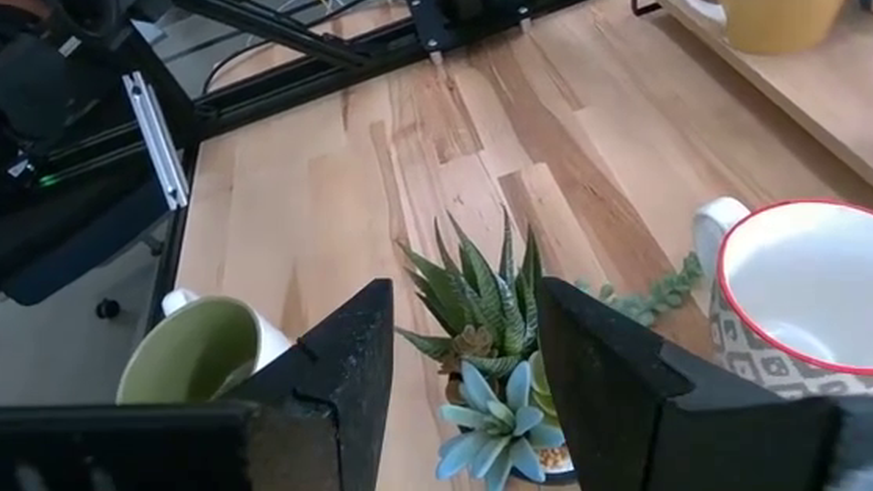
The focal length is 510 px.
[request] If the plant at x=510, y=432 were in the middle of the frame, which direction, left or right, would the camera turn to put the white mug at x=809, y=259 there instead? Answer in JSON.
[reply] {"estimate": "right"}
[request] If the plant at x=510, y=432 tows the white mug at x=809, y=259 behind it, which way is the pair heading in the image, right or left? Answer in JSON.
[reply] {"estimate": "left"}
